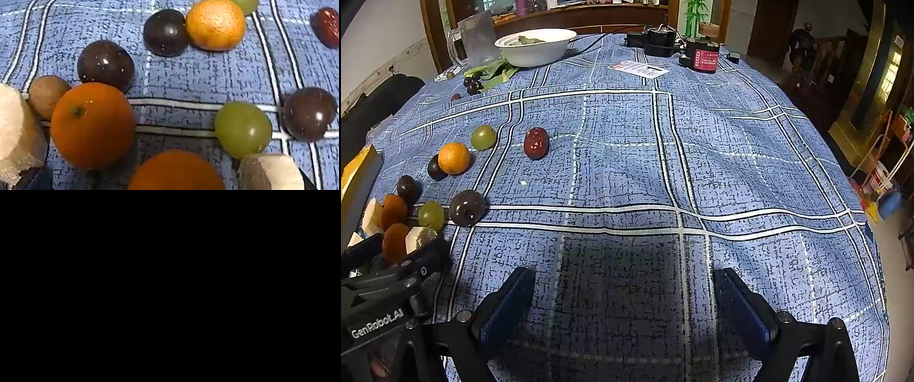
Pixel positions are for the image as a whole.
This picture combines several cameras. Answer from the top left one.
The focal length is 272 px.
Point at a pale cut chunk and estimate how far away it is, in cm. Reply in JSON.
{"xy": [273, 189], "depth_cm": 8.4}
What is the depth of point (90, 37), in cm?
15.4
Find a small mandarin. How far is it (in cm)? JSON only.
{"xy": [215, 24], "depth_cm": 13.2}
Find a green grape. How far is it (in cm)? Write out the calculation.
Position in the image: (243, 129)
Edges: (222, 148), (261, 110)
Size in pixels = √((261 − 222)² + (148 − 110)²) = 54 px
Physical size ≈ 2.3 cm
Distance = focal length × physical size / size in pixels = 272 × 2.3 / 54 = 11.6 cm
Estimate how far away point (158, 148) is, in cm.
12.1
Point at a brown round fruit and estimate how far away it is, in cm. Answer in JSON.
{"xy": [48, 96], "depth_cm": 11.3}
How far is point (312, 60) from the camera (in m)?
0.150
